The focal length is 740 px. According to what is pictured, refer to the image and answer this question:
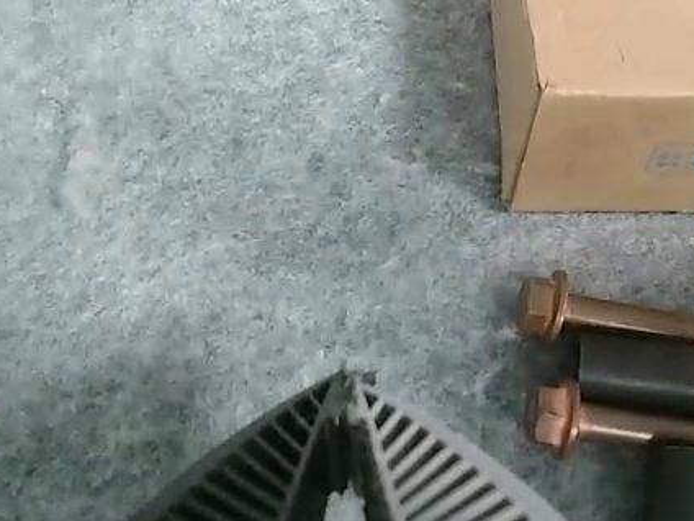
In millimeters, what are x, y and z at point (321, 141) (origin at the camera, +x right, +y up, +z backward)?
(-8, 36, -228)

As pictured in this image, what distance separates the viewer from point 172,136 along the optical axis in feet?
0.757

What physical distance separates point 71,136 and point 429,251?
0.381 ft

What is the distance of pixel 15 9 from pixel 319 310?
0.155 metres

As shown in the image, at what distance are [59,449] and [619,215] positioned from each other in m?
0.164

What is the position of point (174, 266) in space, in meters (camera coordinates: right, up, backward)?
(-0.048, -0.002, -0.209)

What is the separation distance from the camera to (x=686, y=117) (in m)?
0.171

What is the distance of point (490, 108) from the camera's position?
23.1 centimetres

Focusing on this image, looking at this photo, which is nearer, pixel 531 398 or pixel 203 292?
pixel 531 398

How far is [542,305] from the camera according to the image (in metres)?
0.185

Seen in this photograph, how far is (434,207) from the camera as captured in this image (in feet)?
0.705

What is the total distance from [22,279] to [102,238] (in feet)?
0.079

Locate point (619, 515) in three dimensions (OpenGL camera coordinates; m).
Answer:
(0.065, -0.061, -0.172)

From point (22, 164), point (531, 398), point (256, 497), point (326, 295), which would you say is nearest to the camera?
point (256, 497)

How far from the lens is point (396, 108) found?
0.762 ft

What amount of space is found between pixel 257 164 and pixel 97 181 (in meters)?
0.048

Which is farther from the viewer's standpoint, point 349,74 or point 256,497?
point 349,74

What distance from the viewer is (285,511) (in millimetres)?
97

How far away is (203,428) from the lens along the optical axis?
0.613 ft

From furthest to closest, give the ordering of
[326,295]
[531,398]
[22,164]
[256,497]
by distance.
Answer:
[22,164] → [326,295] → [531,398] → [256,497]

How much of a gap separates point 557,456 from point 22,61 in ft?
0.673

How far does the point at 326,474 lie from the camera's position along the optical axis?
0.121 metres

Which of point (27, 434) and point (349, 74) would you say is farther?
point (349, 74)
